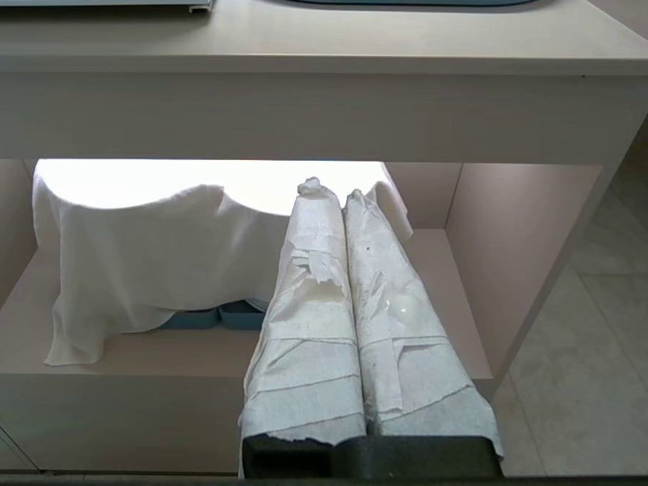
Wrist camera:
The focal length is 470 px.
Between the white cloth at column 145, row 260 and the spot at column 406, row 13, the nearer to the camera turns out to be the spot at column 406, row 13.
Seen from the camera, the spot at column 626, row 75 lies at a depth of 40.5 cm.
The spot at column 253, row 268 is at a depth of 67.0 cm.
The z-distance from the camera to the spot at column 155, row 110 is 40.2 cm.
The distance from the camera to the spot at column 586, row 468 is 105.5 cm.
